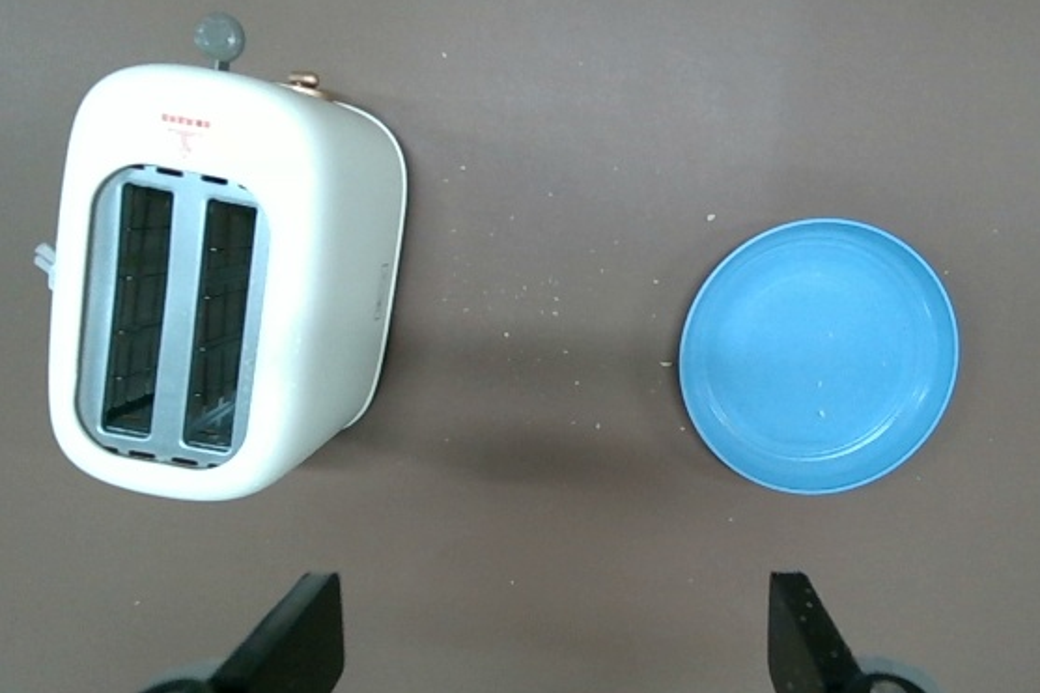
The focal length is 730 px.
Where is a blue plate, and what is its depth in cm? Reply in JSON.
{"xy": [818, 342], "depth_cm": 52.6}
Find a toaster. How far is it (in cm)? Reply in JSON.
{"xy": [221, 260], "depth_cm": 37.9}
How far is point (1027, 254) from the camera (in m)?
0.523
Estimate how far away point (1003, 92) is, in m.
0.506
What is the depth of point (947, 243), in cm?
52.1
